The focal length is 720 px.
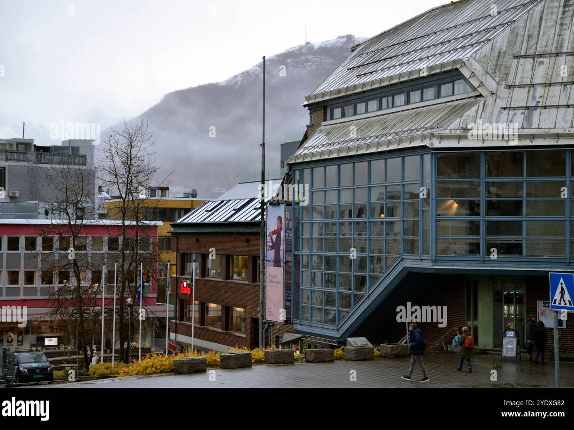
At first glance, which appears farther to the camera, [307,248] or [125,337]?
[125,337]

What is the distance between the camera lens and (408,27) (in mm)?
36657

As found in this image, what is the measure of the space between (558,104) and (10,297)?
46544 mm

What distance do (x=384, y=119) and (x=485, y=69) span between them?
5282mm

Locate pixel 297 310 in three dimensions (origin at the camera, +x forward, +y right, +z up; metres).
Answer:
(33.97, 0.50, -4.48)

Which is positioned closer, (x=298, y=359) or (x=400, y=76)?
(x=298, y=359)

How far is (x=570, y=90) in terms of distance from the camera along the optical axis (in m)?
25.6

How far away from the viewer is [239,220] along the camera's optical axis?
147 ft

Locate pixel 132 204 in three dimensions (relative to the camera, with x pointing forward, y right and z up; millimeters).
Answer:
(38395, -8212, 536)

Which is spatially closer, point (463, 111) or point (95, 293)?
point (463, 111)

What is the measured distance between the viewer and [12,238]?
58635 mm

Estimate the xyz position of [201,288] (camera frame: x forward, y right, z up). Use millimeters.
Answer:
(49502, -5829, -5026)

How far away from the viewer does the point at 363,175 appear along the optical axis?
1171 inches

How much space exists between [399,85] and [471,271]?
944 centimetres

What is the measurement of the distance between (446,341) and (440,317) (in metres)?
1.04

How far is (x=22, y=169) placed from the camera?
228 ft

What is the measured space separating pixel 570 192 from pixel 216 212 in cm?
2948

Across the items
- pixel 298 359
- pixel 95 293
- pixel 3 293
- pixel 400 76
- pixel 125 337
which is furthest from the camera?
pixel 3 293

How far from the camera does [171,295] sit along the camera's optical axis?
56.7 metres

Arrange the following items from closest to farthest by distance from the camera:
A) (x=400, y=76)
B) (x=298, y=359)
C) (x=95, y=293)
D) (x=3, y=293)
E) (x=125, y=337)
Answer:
(x=298, y=359) < (x=400, y=76) < (x=95, y=293) < (x=125, y=337) < (x=3, y=293)

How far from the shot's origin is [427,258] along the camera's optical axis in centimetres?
2636

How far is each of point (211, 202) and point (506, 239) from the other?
104ft

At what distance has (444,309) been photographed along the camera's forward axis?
29.3 m
